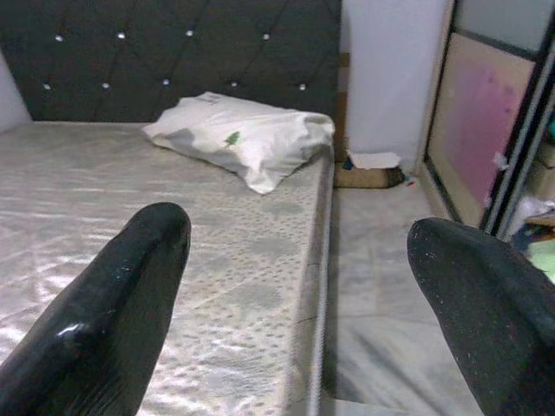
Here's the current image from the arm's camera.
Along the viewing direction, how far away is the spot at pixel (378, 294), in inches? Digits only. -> 44.3
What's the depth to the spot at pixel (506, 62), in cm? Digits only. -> 99.4
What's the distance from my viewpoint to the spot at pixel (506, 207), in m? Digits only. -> 1.004
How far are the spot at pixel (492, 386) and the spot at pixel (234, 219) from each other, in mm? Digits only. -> 783
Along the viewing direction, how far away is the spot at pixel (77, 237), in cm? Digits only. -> 78.2
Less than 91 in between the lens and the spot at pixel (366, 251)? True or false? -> True
